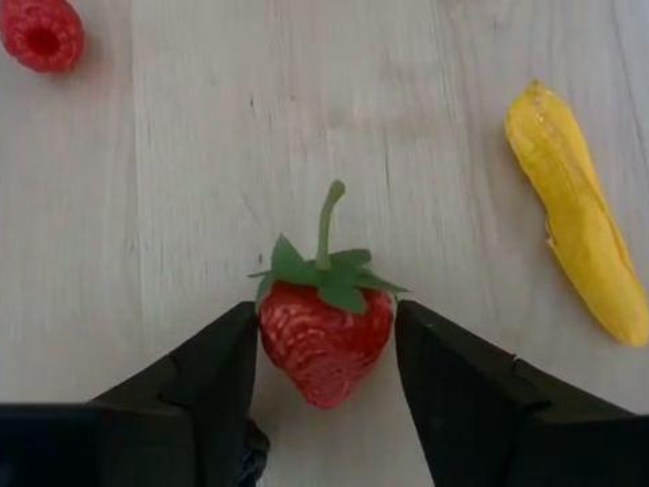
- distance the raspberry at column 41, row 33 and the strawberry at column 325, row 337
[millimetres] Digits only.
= 120
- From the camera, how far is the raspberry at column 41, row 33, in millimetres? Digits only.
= 122
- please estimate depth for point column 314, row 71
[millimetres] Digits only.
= 133
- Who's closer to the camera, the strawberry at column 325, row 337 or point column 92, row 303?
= strawberry at column 325, row 337
